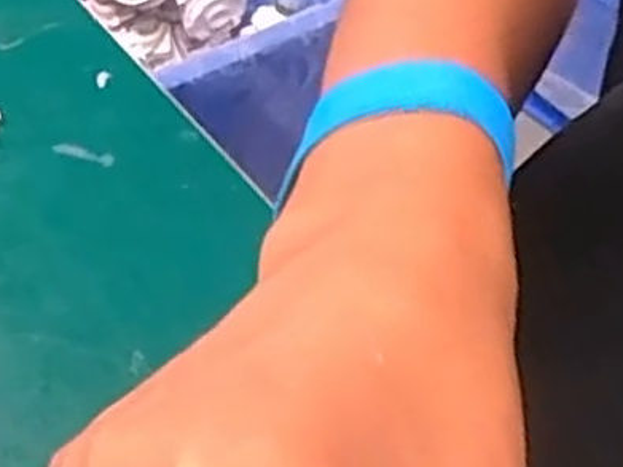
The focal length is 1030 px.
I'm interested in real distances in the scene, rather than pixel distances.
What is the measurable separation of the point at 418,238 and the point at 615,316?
8.2cm

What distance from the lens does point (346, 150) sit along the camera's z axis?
0.249 meters

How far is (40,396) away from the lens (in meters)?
0.348

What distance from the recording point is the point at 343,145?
252 mm

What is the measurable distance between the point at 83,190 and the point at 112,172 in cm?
1.5

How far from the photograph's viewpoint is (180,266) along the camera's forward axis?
0.390 metres

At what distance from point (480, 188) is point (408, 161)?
0.018 meters

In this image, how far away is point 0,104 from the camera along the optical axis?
16.84 inches

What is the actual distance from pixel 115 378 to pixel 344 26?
14.6cm

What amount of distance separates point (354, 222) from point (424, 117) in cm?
4.1

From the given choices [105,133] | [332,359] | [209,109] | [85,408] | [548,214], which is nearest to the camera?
[332,359]

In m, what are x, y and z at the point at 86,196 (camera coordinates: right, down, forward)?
(-0.090, -0.015, 0.406)

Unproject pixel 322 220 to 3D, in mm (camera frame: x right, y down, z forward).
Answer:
(2, -3, 223)

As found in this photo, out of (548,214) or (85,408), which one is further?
(85,408)

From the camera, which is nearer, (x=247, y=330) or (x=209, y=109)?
(x=247, y=330)

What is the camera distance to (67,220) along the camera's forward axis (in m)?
0.396

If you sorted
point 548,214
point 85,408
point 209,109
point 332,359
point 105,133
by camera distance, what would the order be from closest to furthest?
point 332,359
point 548,214
point 85,408
point 105,133
point 209,109

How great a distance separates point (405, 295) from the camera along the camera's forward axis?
0.194 meters

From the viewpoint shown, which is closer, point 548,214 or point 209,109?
point 548,214

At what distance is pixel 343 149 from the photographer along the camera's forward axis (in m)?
0.251

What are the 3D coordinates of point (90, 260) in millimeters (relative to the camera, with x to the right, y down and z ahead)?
(-84, 10, 387)

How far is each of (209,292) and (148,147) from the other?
0.078m

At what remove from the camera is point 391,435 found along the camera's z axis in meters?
0.168
